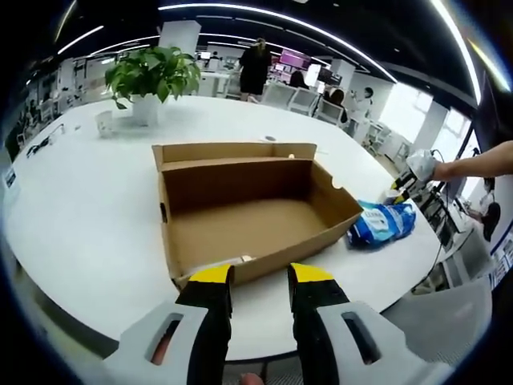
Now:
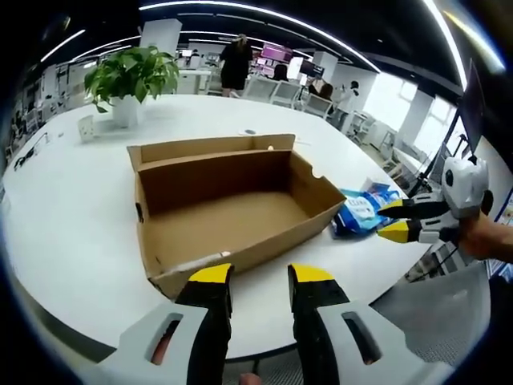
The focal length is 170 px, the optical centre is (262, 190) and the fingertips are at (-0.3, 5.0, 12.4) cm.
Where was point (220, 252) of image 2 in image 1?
[241, 256]
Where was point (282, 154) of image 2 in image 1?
[303, 163]
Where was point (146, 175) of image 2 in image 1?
[169, 175]
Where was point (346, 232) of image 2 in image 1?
[361, 242]
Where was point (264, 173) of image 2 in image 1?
[284, 181]
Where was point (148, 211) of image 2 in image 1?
[170, 211]
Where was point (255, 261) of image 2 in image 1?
[273, 267]
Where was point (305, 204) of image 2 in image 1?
[324, 213]
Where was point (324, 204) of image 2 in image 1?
[342, 214]
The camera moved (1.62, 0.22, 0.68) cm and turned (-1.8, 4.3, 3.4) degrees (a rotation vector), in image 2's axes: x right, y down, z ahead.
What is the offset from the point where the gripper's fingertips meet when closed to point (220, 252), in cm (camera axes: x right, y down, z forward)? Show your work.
Same point in image 1: (241, 256)
Lens distortion: too large to triangulate
Depth: about 22.8 cm
Right of the camera: about -6.1 cm
Down from the camera: about 8.8 cm
From the fingertips = (right, down, depth) - fingertips = (-6.1, 8.8, 22.8) - (-0.3, 5.0, 12.4) = (-5.8, 3.8, 10.4) cm
Would the fingertips close on that exact spot? no
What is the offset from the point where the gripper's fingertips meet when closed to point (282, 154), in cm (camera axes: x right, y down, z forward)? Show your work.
Same point in image 1: (303, 163)
Lens distortion: small
With the camera's turn undone = (303, 163) rotated by (1.8, -4.3, -3.4) degrees = (288, 156)
Disparity in x = 288 - 282 = 6 px, too small to triangulate
Depth: about 32.8 cm
Right of the camera: about 3.9 cm
Down from the camera: about -7.2 cm
From the fingertips = (right, down, depth) - fingertips = (3.9, -7.2, 32.8) - (-0.3, 5.0, 12.4) = (4.2, -12.2, 20.4) cm
Would the fingertips close on that exact spot? no
